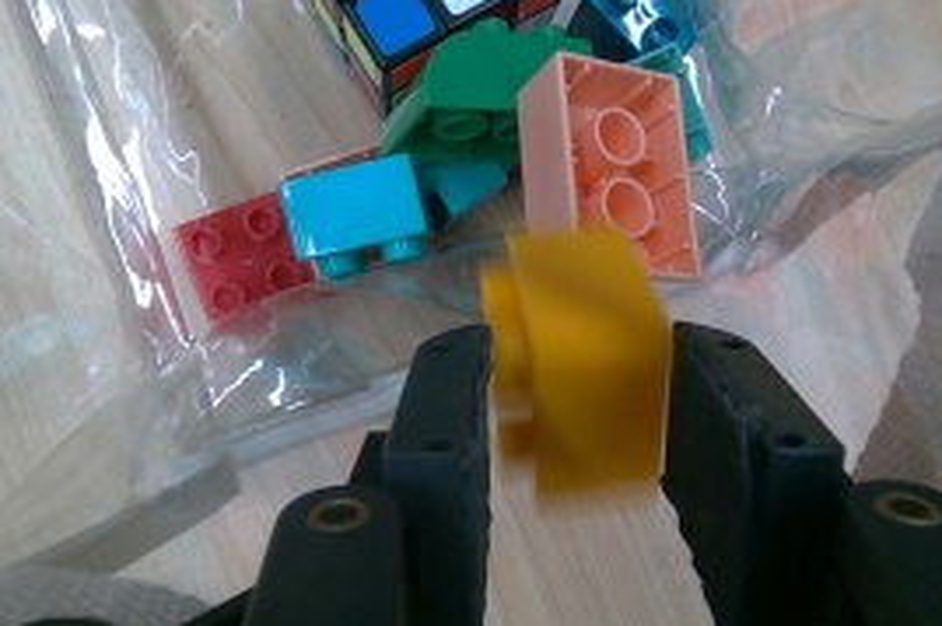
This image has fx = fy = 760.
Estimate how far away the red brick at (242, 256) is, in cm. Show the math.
True span ≈ 2.7 cm
Endpoints: (221, 210), (262, 299)
Apparent span = √((262 − 221)² + (299 − 210)²) = 98 px
Distance = focal length × true span / apparent span = 760 × 2.7 / 98 = 20.9 cm
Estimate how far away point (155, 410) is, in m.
0.22
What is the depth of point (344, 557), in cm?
6.2
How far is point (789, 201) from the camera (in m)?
0.24
